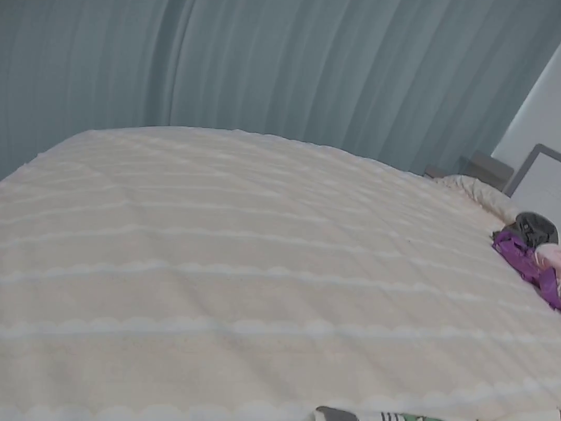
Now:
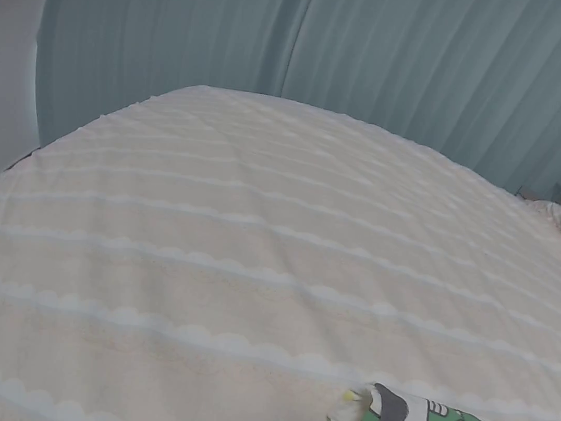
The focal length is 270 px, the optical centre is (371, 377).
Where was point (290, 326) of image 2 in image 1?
[220, 377]
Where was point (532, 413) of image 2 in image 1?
[497, 392]
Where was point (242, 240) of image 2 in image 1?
[146, 290]
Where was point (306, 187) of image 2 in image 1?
[207, 213]
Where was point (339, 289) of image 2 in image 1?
[264, 319]
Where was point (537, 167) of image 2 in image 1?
[438, 144]
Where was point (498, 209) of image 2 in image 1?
[410, 193]
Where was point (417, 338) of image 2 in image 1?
[362, 350]
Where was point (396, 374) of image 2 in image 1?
[350, 395]
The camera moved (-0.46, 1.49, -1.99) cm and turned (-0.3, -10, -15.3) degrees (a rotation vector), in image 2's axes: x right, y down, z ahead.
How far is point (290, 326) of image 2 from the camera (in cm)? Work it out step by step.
Match in image 1: (220, 377)
Lens distortion: too large to triangulate
Depth by eye ~ 19.6 cm
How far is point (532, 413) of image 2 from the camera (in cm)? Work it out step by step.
Match in image 1: (497, 392)
Lens distortion: too large to triangulate
Depth by eye ~ 24.9 cm
